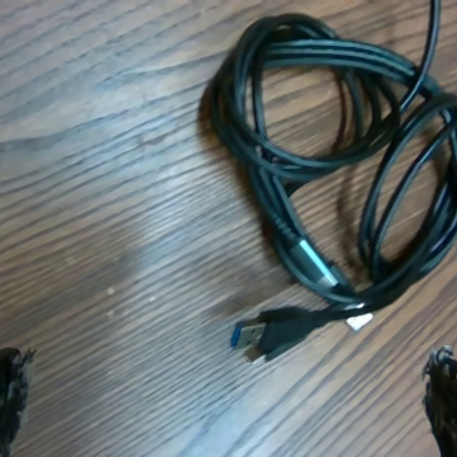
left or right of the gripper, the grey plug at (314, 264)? right
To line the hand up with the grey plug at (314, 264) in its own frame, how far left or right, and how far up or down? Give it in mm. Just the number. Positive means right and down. (39, 28)
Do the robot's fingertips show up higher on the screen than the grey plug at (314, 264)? no
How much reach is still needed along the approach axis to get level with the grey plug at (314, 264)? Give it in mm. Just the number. 97
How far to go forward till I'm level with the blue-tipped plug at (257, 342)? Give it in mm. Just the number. 61
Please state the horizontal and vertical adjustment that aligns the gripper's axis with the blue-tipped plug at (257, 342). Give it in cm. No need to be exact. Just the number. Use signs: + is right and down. (1, 4)
